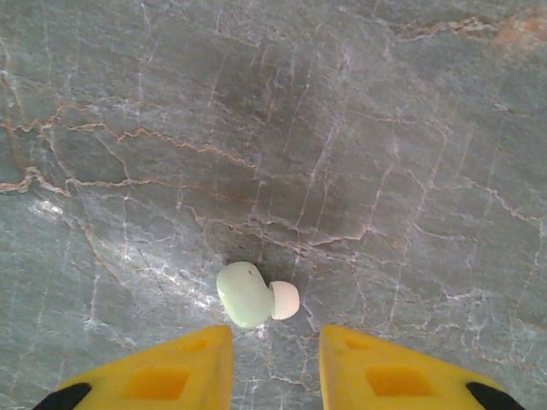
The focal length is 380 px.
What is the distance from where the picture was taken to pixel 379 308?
0.131m

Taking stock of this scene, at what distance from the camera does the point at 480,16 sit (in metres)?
0.104

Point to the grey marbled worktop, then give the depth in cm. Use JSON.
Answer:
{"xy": [396, 117], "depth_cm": 11.2}

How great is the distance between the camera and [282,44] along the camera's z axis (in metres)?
0.105

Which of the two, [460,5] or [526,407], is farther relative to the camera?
[526,407]

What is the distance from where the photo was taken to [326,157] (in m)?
0.115

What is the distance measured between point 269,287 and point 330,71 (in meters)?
0.070

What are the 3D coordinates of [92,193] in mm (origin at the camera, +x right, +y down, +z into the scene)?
(-57, -4, 118)

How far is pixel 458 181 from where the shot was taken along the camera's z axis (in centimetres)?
11.8

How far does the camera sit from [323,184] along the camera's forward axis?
0.118 meters

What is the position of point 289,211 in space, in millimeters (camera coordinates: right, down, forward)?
(5, 2, 120)

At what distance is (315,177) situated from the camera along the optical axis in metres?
0.117

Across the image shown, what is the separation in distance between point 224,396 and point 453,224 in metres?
0.088

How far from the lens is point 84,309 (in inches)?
5.12

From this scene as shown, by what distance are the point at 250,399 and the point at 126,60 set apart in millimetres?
125

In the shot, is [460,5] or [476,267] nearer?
[460,5]

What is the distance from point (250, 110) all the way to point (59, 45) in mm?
56
